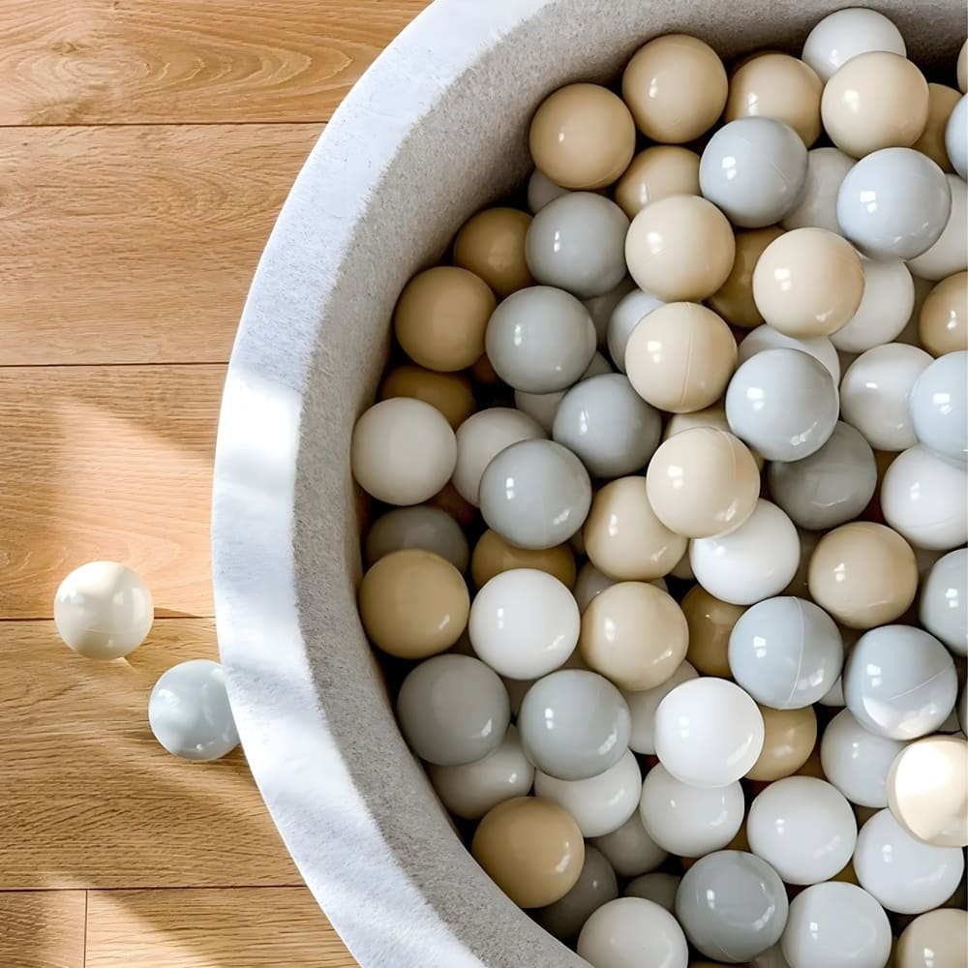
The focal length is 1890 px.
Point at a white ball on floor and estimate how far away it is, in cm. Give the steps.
Position in the image: (103, 610)
Endpoints: (57, 590), (149, 629)
Span in the image = sqrt((149 - 57)^2 + (629 - 590)^2) = 100 px
Actual span: about 7.0 cm
Depth = focal length * actual span / span in the image = 1890 * 7.0 / 100 = 132.3 cm
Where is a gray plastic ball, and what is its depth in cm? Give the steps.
Position in the image: (899, 681)
Endpoints: (860, 638), (939, 725)
Span in the image = sqrt((939 - 860)^2 + (725 - 638)^2) = 118 px
Actual span: about 7.2 cm
Depth = focal length * actual span / span in the image = 1890 * 7.2 / 118 = 115.3 cm
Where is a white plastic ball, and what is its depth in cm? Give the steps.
Position in the image: (524, 623)
Endpoints: (472, 645), (574, 602)
Span in the image = sqrt((574 - 472)^2 + (645 - 602)^2) = 111 px
Actual span: about 6.9 cm
Depth = focal length * actual span / span in the image = 1890 * 6.9 / 111 = 117.5 cm
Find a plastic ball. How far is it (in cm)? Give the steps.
Position in the image: (893, 203)
Endpoints: (842, 231), (944, 176)
Span in the image = sqrt((944 - 842)^2 + (231 - 176)^2) = 116 px
Actual span: about 7.3 cm
Depth = focal length * actual span / span in the image = 1890 * 7.3 / 116 = 118.9 cm
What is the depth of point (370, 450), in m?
1.20
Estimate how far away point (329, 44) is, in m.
1.48
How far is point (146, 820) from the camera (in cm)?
134.0
